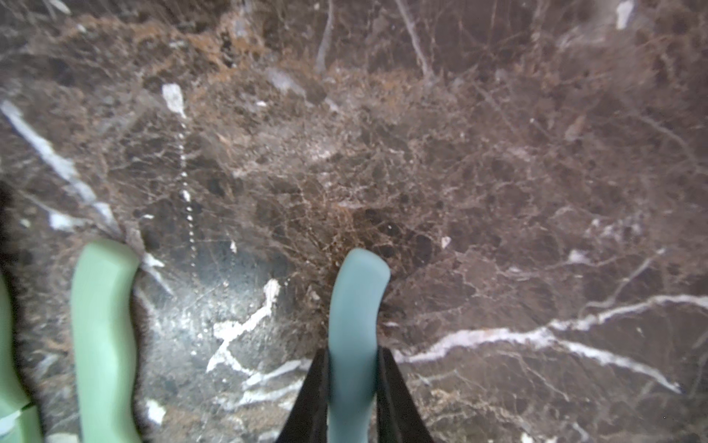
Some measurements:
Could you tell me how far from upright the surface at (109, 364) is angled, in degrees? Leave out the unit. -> 72
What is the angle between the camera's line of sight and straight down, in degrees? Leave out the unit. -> 10
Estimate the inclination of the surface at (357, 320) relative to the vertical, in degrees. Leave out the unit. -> 75
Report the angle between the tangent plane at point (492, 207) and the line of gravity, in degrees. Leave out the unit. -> 90
